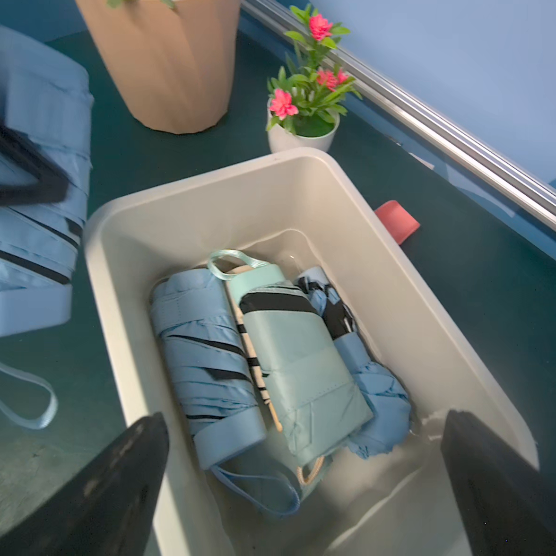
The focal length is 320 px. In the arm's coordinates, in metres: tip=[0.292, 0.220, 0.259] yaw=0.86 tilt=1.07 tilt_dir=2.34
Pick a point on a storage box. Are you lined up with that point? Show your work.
Storage box: pixel (280, 206)
Where the gripper would land if lowered straight down: (266, 475)
Error right in the picture ≈ -0.004 m
Error up in the picture ≈ 0.227 m
Picture right, in the arm's axes = (cos(yaw), sin(yaw)) = (cos(0.86), sin(0.86)) = (0.652, 0.758)
Picture up, in the arm's axes = (-sin(yaw), cos(yaw)) = (-0.758, 0.652)
Move = error right * picture right + error up * picture up = -0.004 * (0.652, 0.758) + 0.227 * (-0.758, 0.652) = (-0.175, 0.145) m
New position = tip + move = (0.292, 0.220) + (-0.175, 0.145) = (0.117, 0.365) m
Length of the move = sqrt((-0.175)^2 + 0.145^2) = 0.227 m
Lined up (within 0.02 m)? 0.227 >= 0.02, so no
